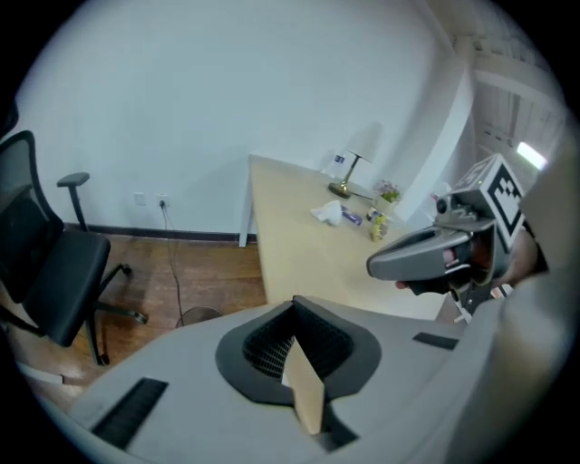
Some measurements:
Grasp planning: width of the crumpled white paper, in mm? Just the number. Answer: 68
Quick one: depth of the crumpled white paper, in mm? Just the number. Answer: 344
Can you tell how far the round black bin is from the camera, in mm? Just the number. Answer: 637
